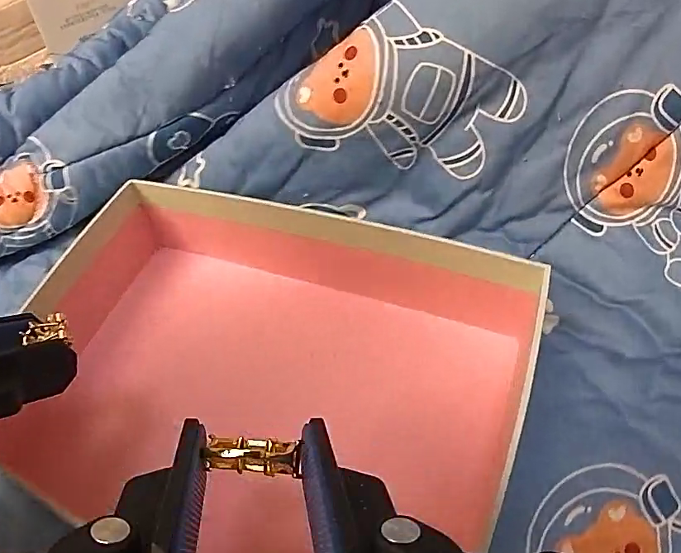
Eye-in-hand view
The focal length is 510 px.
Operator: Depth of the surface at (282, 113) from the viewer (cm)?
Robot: 23.7 cm.
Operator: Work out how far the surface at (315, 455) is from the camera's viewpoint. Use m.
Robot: 0.100 m.
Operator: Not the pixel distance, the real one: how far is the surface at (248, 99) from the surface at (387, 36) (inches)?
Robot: 3.6 in.
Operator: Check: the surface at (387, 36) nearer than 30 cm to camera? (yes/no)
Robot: Yes.
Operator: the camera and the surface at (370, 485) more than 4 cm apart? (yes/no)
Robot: Yes.
